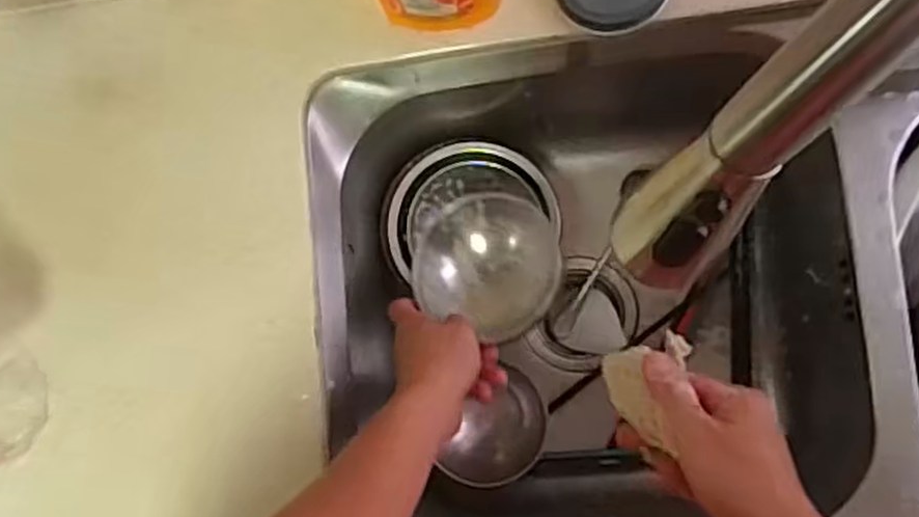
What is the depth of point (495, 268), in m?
0.649
